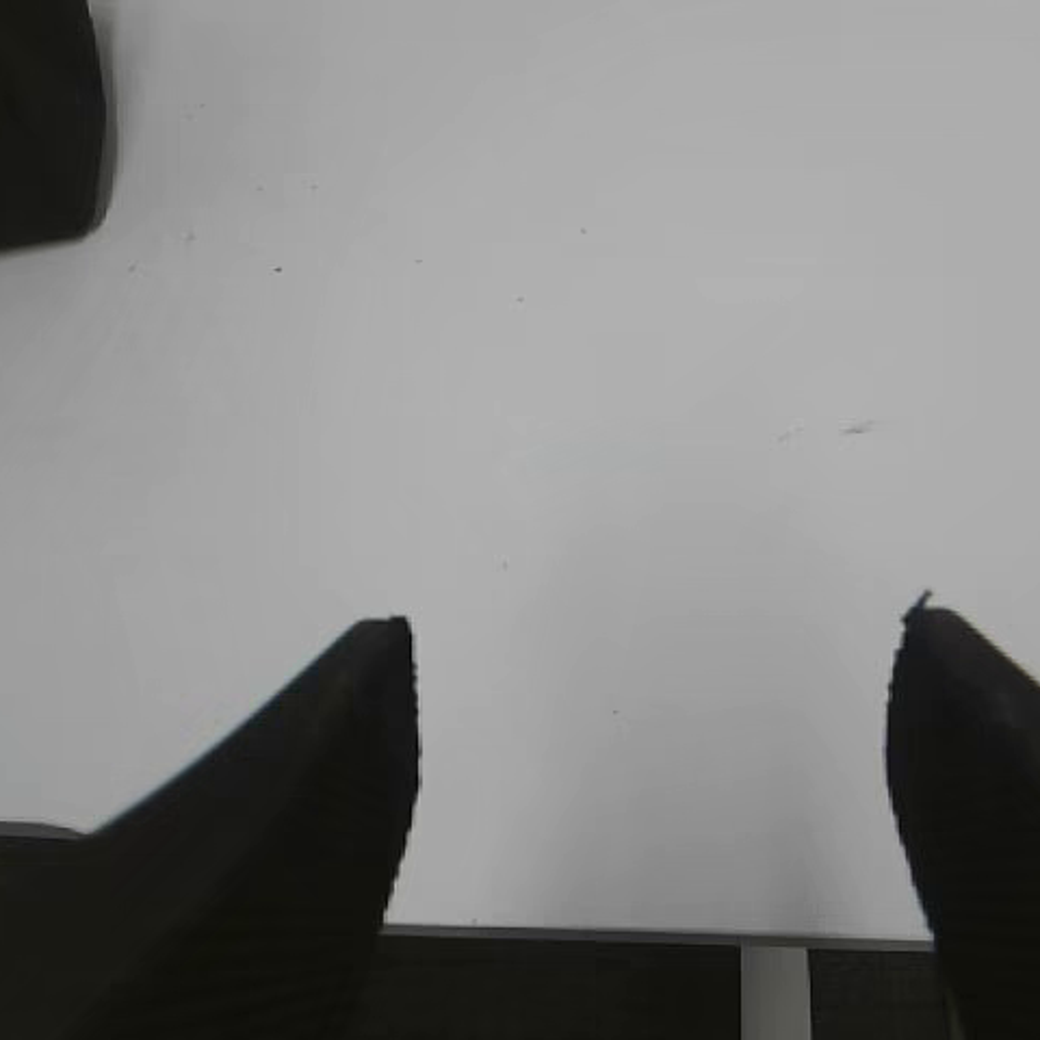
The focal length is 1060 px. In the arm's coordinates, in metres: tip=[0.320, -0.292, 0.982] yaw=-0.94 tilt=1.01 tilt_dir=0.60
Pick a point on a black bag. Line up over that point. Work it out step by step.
Black bag: at (33, 120)
Spot straight below the gripper: (611, 978)
Offset right in the picture ≈ -0.211 m
Offset up in the picture ≈ 0.274 m
Picture right, in the arm's axes = (cos(yaw), sin(yaw)) = (cos(-0.94), sin(-0.94)) = (0.590, -0.808)
Picture up, in the arm's axes = (-sin(yaw), cos(yaw)) = (0.808, 0.590)
Move = offset right × picture right + offset up × picture up = -0.211 × (0.590, -0.808) + 0.274 × (0.808, 0.590) = (0.097, 0.332) m
Target = tip + move = (0.320, -0.292) + (0.097, 0.332) = (0.417, 0.040) m
Distance to move = √(0.097² + 0.332²) = 0.346 m
Lined up before moving (within 0.02 m)? 0.346 ≥ 0.02, so no
